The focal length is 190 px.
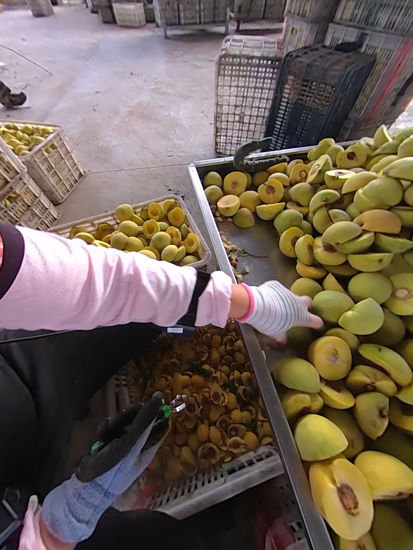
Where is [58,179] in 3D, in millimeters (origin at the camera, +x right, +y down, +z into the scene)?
(-855, -550, 1104)

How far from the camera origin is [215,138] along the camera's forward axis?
1330 millimetres

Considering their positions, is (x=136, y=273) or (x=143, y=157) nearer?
(x=136, y=273)

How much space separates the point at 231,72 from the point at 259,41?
21.9cm

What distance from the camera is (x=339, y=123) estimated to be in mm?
1036

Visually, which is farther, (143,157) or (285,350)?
(143,157)

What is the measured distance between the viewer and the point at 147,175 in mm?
1296

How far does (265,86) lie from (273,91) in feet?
0.164

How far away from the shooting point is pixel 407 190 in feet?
1.118

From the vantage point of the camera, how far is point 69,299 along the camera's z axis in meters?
0.200

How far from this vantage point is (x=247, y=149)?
0.513m

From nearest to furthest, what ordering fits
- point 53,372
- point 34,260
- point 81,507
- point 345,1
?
1. point 34,260
2. point 81,507
3. point 53,372
4. point 345,1

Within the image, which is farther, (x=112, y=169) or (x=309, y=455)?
(x=112, y=169)

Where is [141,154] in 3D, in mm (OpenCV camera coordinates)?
(-491, -910, 1447)

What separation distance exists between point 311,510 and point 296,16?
207.3cm

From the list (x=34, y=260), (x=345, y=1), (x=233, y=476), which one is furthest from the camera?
(x=345, y=1)

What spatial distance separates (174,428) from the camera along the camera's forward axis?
0.469 m

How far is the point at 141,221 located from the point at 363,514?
792 mm

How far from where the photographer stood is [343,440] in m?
0.229

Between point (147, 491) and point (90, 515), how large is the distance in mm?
315

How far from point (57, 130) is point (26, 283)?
1373 millimetres

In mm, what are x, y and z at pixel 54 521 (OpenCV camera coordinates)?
(-153, 247, 192)

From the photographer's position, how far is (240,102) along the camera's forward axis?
1.111 m
